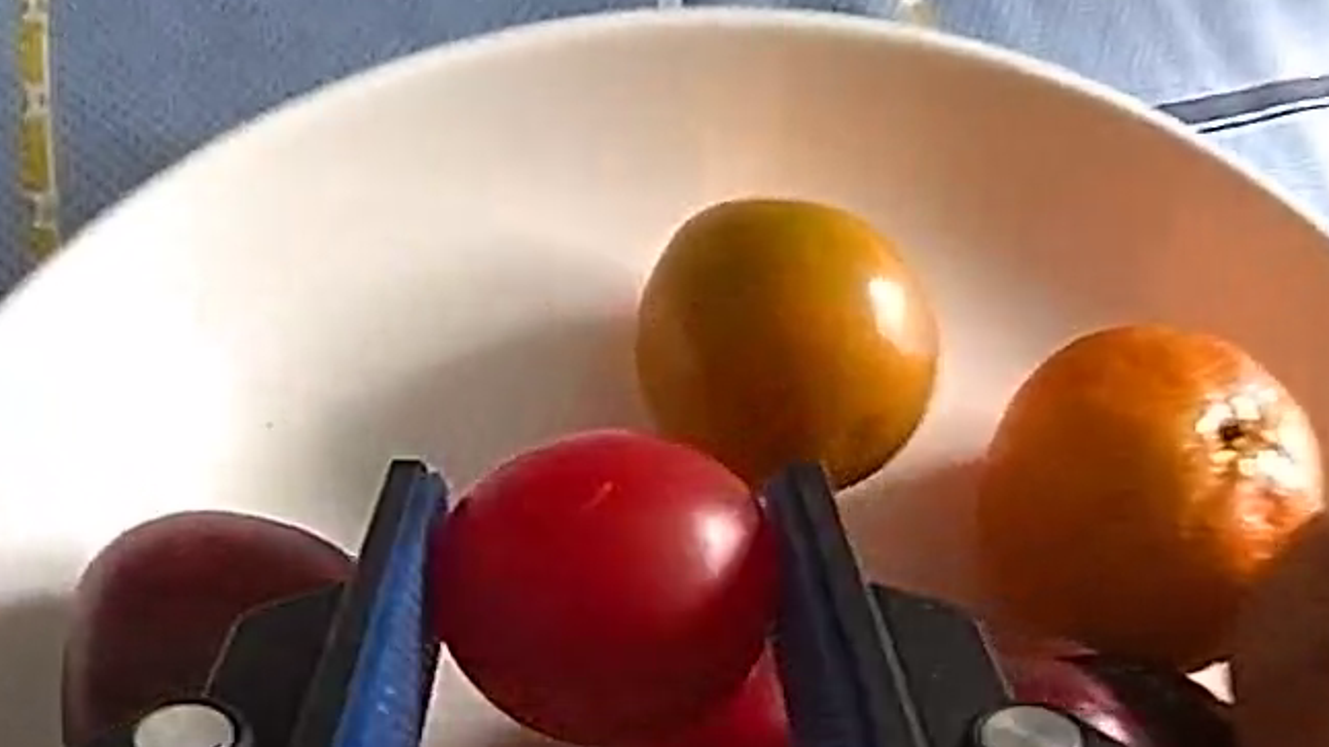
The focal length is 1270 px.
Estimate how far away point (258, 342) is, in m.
0.15
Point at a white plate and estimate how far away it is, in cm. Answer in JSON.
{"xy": [396, 268], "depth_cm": 15.9}
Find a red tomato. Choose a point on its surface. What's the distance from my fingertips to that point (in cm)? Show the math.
Where the fingertips would meet: pixel (599, 521), depth: about 13.1 cm
Red tomato: pixel (601, 583), depth: about 10.3 cm
Forward = object depth - fingertip depth = 10.3 - 13.1 = -2.8 cm
Right of the fingertips: about 0.0 cm
Down from the fingertips: about -0.2 cm
Distance = sqrt(forward^2 + right^2 + down^2) = sqrt((-2.8)^2 + 0.0^2 + (-0.2)^2) = 2.8 cm
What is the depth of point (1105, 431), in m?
0.14
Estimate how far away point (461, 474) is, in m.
0.16
